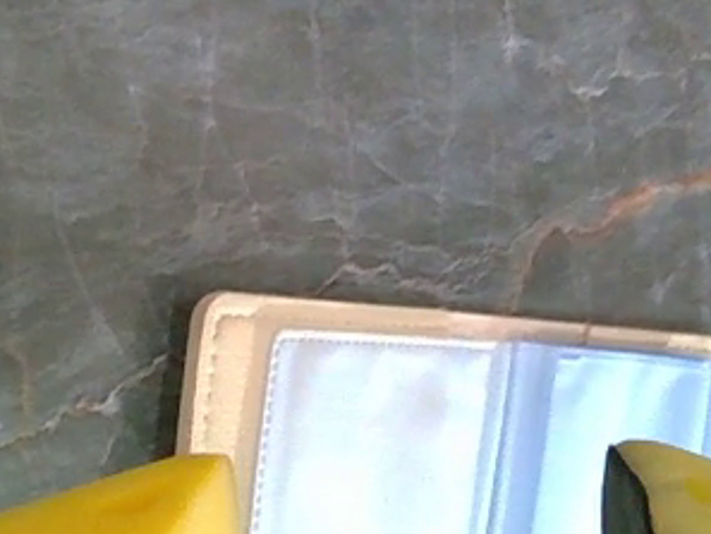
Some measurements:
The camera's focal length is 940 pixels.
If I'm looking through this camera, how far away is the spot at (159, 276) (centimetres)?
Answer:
15.6 centimetres
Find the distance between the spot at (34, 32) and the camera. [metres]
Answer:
0.139 metres
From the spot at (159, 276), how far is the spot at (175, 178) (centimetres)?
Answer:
1.6 centimetres
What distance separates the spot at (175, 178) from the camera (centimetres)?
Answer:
15.6 centimetres
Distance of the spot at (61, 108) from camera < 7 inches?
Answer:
yes
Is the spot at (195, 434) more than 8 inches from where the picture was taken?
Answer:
no
